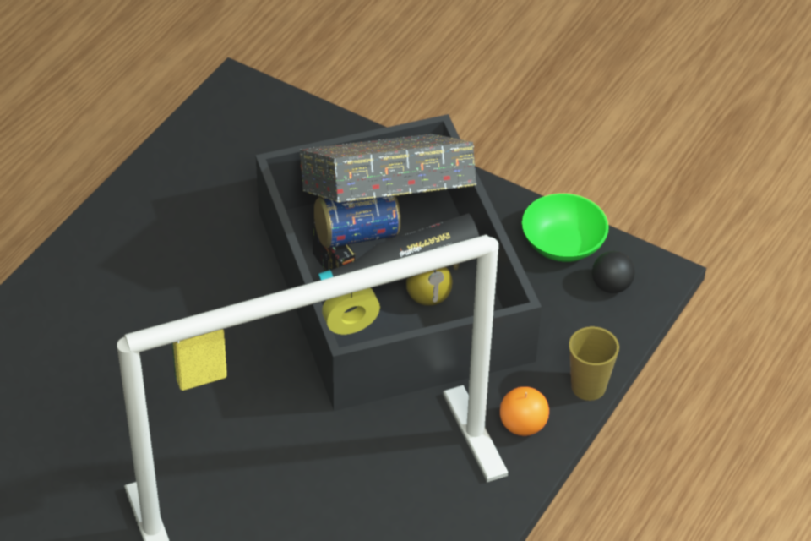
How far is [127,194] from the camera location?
3.08m

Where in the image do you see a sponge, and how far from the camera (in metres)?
(199, 359), 2.445 metres

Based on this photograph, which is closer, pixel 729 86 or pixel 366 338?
pixel 366 338

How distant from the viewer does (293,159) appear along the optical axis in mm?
2985

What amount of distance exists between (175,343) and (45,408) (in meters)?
0.46

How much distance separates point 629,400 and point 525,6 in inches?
46.32

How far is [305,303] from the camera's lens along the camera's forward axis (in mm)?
2425

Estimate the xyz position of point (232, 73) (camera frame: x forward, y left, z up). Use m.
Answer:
(3.264, 0.279, 0.319)

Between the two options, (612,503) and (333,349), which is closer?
(333,349)

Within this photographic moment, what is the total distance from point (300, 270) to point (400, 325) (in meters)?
0.18

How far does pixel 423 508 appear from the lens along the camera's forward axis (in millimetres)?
2703

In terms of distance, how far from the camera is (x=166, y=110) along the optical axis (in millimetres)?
4473

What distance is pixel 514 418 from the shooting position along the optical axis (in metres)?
2.75

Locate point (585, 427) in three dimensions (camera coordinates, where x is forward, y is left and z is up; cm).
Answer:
(279.8, -24.9, -21.7)

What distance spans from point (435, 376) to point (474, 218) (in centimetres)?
27.9

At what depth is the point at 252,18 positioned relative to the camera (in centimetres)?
468.2

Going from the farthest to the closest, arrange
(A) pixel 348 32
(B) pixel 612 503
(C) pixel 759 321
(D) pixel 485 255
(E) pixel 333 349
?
(A) pixel 348 32 → (C) pixel 759 321 → (B) pixel 612 503 → (E) pixel 333 349 → (D) pixel 485 255

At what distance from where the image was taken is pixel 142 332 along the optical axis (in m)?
2.38
